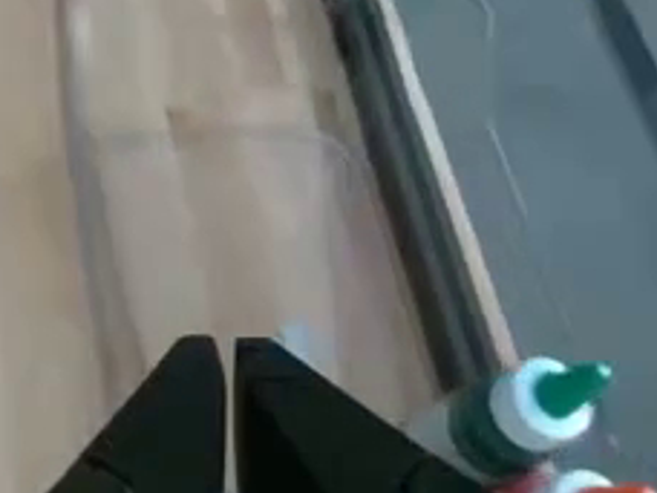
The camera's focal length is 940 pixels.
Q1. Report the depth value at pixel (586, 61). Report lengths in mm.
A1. 1828mm

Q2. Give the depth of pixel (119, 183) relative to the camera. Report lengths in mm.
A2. 407mm

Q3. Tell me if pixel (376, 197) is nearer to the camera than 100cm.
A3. yes

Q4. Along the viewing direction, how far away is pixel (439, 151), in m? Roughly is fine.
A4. 0.46m

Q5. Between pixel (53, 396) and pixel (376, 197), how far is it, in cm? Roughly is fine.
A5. 18cm

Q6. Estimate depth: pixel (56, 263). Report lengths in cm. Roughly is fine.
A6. 38cm

